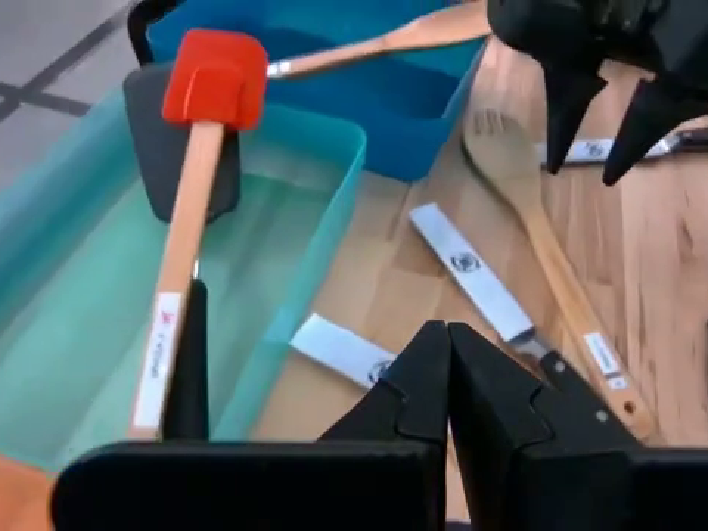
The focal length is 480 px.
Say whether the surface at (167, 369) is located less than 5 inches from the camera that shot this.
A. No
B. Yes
A
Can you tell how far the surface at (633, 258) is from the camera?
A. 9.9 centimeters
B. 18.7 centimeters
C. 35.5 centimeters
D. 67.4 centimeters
C
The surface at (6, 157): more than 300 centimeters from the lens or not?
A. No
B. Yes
A
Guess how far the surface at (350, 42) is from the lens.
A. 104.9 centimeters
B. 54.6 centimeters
B
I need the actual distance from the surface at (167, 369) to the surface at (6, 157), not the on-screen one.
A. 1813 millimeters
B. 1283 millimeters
A
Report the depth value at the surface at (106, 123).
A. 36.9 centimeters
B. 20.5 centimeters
A
